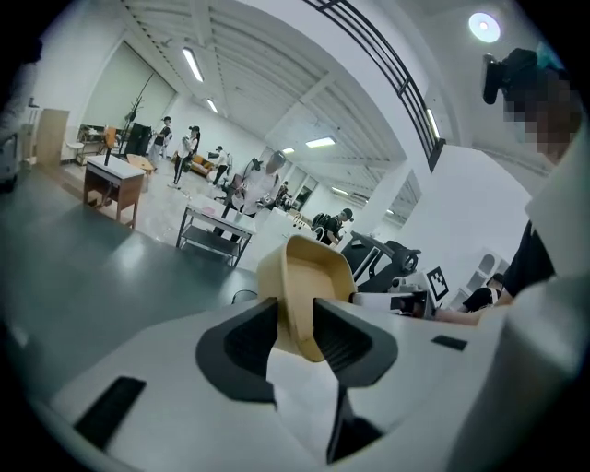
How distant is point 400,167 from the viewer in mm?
1620

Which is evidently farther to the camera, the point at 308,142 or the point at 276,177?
the point at 308,142

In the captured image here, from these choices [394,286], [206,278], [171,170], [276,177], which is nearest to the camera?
[394,286]

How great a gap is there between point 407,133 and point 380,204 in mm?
1080

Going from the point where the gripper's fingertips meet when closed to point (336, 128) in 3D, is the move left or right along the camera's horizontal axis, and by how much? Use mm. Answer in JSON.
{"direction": "right", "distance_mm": 849}

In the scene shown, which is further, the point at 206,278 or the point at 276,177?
the point at 276,177

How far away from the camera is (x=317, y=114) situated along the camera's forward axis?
2227mm

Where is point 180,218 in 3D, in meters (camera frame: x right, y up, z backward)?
(-1.937, 0.272, -1.983)

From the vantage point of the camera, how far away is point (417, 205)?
2056 millimetres

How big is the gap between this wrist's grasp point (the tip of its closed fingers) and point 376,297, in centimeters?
13.7

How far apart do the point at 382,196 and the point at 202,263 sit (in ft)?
7.778

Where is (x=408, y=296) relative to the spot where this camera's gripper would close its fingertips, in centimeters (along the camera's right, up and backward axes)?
(16.6, -4.2, -5.7)

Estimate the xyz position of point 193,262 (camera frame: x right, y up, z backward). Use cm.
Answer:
(-95.4, -26.7, -113.8)

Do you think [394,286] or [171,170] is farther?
[171,170]

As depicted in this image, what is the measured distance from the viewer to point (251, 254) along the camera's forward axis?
7.751 ft

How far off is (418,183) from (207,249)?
339.9 centimetres

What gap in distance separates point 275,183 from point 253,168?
0.338m

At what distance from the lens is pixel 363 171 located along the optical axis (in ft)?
10.902

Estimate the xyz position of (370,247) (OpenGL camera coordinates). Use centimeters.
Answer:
(71.0, -12.7, -121.2)

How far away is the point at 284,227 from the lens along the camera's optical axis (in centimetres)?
420.5

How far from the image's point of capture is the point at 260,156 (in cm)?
495.9

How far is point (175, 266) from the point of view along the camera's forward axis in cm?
96.2

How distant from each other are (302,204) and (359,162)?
2624 mm

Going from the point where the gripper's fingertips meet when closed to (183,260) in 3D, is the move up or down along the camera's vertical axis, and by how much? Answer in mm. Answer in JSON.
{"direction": "down", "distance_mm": 191}

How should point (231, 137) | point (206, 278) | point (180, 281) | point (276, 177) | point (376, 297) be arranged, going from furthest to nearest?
point (231, 137) > point (276, 177) > point (206, 278) > point (180, 281) > point (376, 297)

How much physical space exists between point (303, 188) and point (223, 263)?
4.230 metres

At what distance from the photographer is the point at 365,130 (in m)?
1.904
